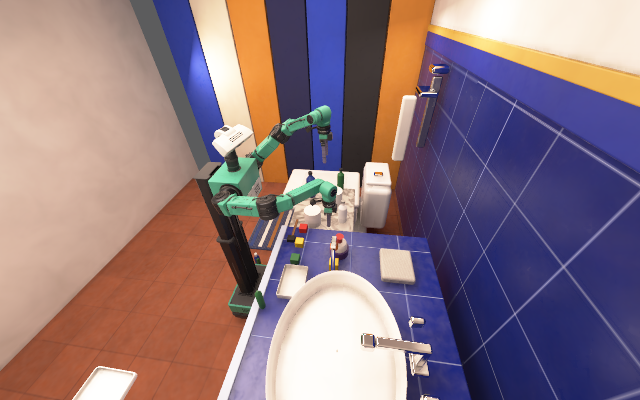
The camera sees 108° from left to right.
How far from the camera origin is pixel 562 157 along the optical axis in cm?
70.4

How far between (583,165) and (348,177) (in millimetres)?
1843

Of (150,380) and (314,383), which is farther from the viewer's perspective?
(150,380)

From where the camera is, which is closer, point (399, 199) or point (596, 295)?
point (596, 295)

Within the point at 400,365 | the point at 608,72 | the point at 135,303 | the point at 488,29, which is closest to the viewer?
the point at 608,72

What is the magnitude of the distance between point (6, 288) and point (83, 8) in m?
2.376

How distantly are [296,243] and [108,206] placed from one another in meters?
2.280

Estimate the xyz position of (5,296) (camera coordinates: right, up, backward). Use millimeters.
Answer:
(-2297, -705, -1728)

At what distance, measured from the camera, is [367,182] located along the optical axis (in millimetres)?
2049

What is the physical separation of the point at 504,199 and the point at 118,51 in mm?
3508

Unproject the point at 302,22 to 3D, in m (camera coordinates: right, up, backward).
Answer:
(-0.167, 1.693, -2.256)

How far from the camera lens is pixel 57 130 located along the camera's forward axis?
196.5 cm

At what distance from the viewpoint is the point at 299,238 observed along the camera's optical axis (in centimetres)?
142.6

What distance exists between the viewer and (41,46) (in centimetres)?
183.2

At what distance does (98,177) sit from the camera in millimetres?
2309

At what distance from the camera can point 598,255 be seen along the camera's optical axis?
58.5cm

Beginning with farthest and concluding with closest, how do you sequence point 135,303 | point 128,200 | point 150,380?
1. point 128,200
2. point 135,303
3. point 150,380

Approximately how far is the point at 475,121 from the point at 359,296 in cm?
107.3

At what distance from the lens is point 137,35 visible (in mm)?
2613

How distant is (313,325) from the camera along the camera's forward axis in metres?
1.051

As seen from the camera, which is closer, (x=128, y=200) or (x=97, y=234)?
(x=97, y=234)

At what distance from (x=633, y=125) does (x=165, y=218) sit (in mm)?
3611

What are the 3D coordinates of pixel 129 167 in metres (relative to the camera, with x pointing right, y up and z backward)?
(-2.112, 0.360, -2.624)
